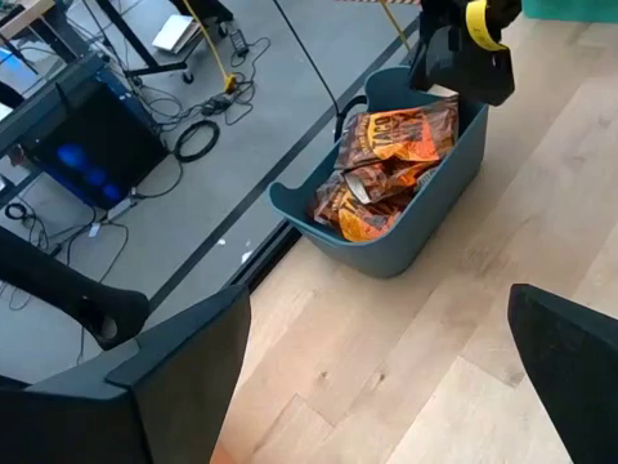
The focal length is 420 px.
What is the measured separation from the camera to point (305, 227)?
350 mm

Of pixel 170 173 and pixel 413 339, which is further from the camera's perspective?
pixel 170 173

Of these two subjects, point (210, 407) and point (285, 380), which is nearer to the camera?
point (210, 407)

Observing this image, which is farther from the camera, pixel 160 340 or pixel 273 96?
pixel 273 96

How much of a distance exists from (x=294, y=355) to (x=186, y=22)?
3.114 meters

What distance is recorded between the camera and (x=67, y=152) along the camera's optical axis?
83.27 inches

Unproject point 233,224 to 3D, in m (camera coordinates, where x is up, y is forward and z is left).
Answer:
(0.031, 1.865, 0.328)

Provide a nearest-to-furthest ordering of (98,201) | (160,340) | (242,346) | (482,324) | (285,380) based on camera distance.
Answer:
(160,340), (242,346), (482,324), (285,380), (98,201)

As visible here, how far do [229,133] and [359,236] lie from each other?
2056mm

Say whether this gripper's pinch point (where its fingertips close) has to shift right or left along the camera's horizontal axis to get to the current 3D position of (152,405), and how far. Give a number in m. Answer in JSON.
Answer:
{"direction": "left", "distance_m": 0.041}

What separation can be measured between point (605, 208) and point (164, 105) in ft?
9.453

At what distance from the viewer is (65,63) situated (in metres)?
2.454

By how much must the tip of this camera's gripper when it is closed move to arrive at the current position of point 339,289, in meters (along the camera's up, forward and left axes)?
(-0.035, 0.290, -0.012)

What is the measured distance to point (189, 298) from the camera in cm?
171.8

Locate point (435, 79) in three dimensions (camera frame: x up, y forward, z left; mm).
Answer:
(97, 260, -81)

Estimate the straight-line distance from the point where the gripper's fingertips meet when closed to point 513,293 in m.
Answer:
0.035

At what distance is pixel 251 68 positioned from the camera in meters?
2.663

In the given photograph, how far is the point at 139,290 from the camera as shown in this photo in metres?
1.875

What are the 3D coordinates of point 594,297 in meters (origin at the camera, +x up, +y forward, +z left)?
(-0.049, 0.299, -0.215)

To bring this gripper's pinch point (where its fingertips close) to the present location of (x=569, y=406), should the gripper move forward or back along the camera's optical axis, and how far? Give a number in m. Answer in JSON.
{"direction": "back", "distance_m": 0.029}

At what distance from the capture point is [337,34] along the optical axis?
99.06 inches

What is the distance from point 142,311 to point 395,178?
1596mm

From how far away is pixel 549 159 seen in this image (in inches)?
15.15

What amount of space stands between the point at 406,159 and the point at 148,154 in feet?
7.446

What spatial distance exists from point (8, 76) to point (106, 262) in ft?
4.472

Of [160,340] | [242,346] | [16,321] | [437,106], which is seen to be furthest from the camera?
[16,321]

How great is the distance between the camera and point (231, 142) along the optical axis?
2264 millimetres
